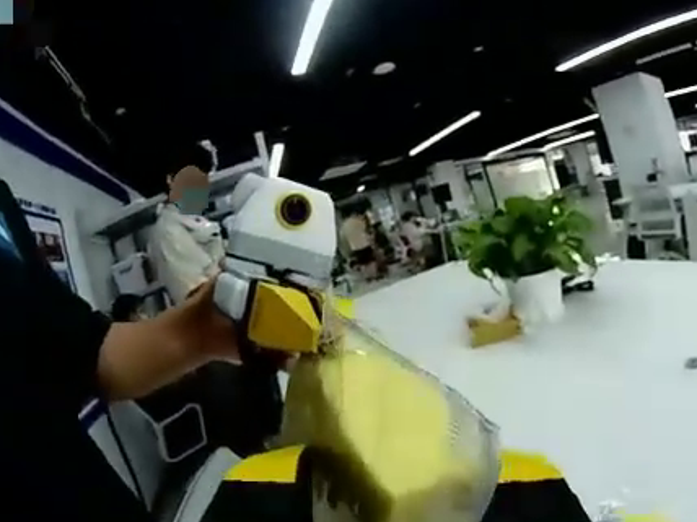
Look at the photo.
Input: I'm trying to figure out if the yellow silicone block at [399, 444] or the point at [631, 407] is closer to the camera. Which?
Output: yellow silicone block at [399, 444]
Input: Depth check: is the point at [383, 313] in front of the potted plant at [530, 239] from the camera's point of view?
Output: No.
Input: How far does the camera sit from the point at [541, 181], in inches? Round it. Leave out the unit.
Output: 183
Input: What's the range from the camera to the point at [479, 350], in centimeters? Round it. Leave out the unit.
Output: 73
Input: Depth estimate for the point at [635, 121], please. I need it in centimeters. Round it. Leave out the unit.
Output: 342
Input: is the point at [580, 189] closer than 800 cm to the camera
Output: Yes.
